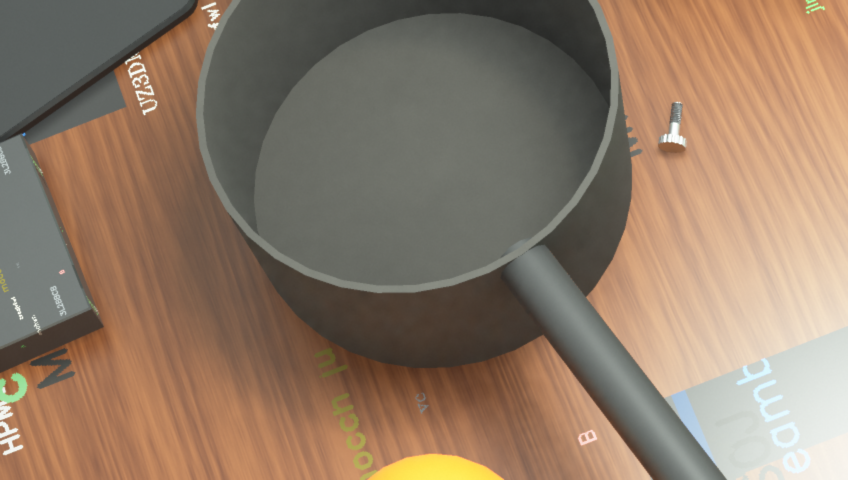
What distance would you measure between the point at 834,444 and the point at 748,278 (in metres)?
0.080

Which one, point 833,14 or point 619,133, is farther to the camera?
point 833,14

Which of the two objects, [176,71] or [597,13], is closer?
[597,13]

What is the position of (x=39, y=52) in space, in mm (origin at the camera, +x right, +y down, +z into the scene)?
(-169, -82, 1348)

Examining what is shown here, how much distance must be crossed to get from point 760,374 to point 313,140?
0.718 feet

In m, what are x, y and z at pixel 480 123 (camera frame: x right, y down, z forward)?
(0.024, -0.050, 1.309)

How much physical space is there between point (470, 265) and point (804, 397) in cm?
15.0

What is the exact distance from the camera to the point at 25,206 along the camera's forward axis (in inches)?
51.34

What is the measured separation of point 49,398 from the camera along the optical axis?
1.295 m

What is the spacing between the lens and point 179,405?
4.217 ft

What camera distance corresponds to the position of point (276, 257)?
1.200m

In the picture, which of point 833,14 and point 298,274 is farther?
point 833,14

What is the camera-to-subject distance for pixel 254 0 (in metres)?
1.255

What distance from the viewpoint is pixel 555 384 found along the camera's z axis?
4.149ft

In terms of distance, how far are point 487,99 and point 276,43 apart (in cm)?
9.4

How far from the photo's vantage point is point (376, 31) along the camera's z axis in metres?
1.333

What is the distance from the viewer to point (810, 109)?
1.294 metres

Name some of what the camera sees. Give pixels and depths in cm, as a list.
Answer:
- pot [437,184]: 130.1 cm
